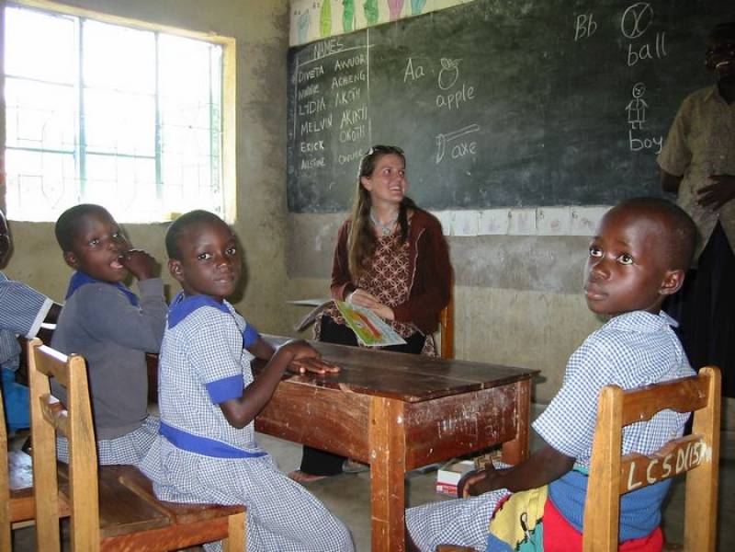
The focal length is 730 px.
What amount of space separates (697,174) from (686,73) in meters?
0.77

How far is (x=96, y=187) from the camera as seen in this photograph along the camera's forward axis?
551 cm

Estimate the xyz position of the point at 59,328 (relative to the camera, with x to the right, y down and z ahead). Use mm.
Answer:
(-861, 148, 2025)

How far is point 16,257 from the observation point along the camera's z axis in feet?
16.6

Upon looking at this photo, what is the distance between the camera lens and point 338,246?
3344mm

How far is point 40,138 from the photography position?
5234 mm

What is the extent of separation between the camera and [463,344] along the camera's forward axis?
200 inches

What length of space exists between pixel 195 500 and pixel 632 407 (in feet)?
3.38

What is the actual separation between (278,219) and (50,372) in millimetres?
4937

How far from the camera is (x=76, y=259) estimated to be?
87.9 inches

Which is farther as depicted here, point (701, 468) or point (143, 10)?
point (143, 10)

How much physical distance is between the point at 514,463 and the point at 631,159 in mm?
2796

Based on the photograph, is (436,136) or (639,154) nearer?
(639,154)

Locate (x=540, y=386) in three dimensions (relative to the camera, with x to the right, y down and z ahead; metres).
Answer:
(1.11, 0.71, 4.64)

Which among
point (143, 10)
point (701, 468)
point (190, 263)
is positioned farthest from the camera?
point (143, 10)

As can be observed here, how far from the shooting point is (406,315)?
3.03m

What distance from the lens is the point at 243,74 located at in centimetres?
621

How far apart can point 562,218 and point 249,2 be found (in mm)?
3476

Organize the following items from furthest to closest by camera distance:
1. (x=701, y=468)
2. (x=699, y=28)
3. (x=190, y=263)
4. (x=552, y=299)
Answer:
1. (x=552, y=299)
2. (x=699, y=28)
3. (x=190, y=263)
4. (x=701, y=468)

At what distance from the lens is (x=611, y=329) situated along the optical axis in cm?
128

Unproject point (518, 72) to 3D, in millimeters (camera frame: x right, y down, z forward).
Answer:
(973, -1310, 4668)

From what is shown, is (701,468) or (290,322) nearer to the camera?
(701,468)

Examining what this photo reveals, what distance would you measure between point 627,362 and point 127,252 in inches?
61.9
